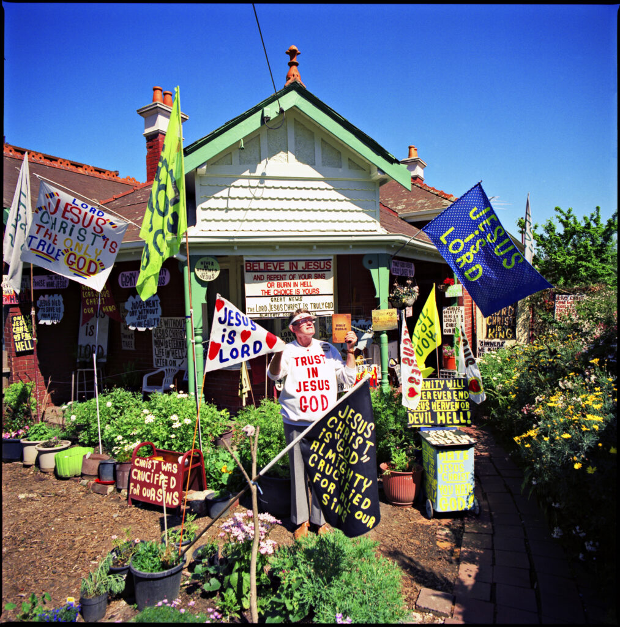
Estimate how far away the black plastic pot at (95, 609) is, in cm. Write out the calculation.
Edge pixels: (107, 593), (85, 621)
Actual size ≈ 26.9 cm
Apparent size = √((107 - 85)² + (621 - 593)²) = 36 px
Focal length ≈ 440 px
Depth = focal length · actual size / apparent size = 440 · 26.9 / 36 = 328.8 cm
